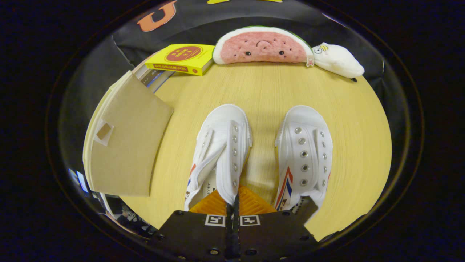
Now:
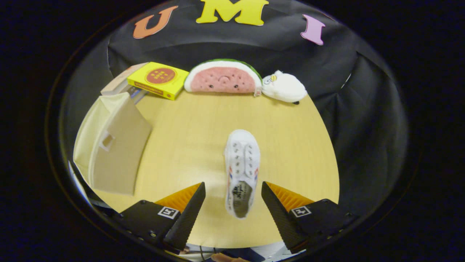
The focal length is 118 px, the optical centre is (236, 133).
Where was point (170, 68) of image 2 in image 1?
[194, 46]
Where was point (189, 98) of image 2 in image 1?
[221, 72]
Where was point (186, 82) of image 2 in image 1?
[214, 53]
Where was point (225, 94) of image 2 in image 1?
[267, 64]
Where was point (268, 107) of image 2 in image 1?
[326, 80]
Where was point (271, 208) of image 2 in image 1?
on the gripper
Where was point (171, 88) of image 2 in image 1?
[197, 62]
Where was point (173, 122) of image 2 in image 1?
[201, 101]
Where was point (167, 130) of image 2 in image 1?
[192, 111]
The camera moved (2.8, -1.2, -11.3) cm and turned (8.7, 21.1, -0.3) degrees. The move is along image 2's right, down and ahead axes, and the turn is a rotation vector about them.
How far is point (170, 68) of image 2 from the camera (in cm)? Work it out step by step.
Same point in image 1: (194, 46)
Lens distortion: too large to triangulate
Depth ≈ 39.8 cm
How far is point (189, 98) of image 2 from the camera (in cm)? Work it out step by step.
Same point in image 1: (221, 72)
Lens distortion: too large to triangulate
Depth ≈ 41.1 cm
